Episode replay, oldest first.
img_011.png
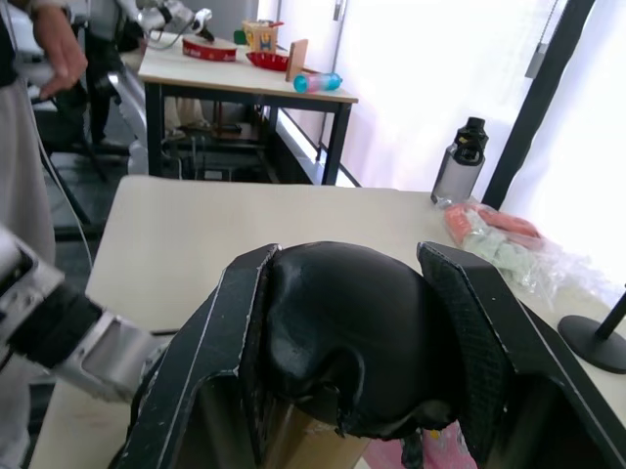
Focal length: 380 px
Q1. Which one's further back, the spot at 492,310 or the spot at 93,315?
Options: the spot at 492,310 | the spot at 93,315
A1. the spot at 93,315

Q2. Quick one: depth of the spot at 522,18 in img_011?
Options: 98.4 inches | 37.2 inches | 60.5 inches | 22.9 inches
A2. 37.2 inches

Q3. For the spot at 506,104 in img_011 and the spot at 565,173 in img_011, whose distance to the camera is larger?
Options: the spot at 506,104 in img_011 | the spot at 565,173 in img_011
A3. the spot at 506,104 in img_011

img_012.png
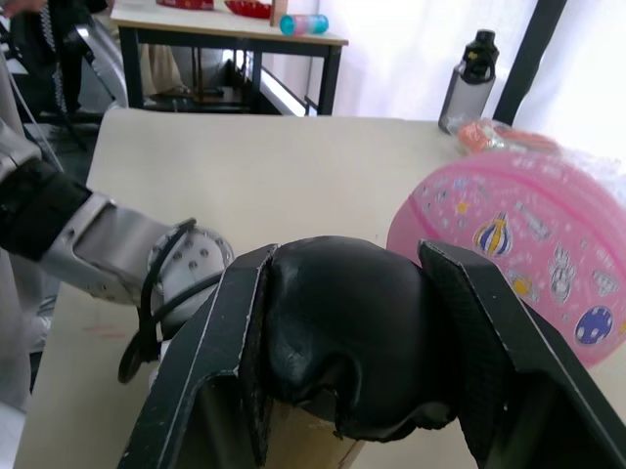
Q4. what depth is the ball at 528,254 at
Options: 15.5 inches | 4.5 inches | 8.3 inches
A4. 8.3 inches

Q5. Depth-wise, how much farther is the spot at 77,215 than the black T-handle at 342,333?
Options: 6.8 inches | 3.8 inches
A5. 6.8 inches

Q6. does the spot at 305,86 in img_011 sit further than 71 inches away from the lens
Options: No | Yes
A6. No

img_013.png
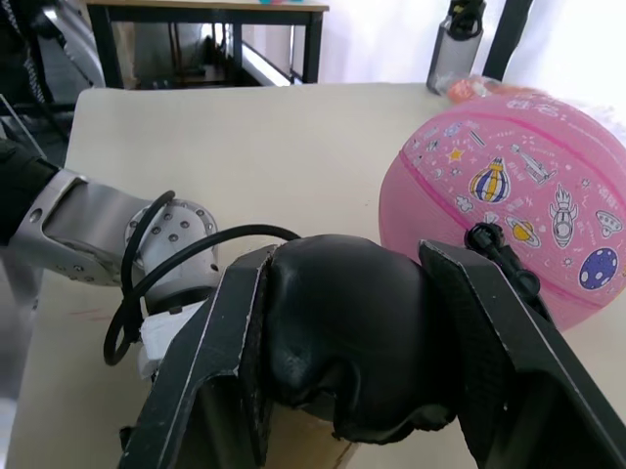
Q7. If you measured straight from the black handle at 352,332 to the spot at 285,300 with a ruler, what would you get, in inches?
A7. 0.5 inches

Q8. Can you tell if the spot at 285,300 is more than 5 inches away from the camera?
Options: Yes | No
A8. No

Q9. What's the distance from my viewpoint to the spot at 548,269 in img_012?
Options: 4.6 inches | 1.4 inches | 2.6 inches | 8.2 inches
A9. 8.2 inches

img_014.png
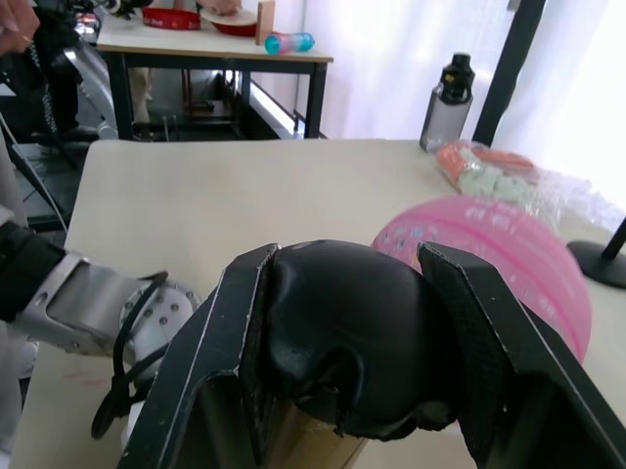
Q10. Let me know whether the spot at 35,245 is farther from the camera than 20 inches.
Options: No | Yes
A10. No

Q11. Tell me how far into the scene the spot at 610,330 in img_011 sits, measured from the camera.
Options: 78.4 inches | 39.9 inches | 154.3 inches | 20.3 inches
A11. 20.3 inches

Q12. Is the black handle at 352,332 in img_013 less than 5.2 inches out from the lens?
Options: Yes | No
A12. Yes

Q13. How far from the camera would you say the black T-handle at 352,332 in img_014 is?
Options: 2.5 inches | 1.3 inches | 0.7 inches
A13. 2.5 inches

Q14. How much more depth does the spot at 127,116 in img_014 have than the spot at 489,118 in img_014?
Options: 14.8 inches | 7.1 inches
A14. 14.8 inches

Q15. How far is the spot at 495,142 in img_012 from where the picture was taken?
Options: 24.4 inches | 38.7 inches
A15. 24.4 inches

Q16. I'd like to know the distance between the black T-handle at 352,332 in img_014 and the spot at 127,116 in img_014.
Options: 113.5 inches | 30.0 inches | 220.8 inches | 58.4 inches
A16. 58.4 inches

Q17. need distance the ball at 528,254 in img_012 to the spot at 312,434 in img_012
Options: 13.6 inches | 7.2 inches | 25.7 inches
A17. 7.2 inches

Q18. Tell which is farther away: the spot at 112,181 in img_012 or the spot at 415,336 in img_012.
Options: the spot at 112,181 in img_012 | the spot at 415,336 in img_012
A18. the spot at 112,181 in img_012

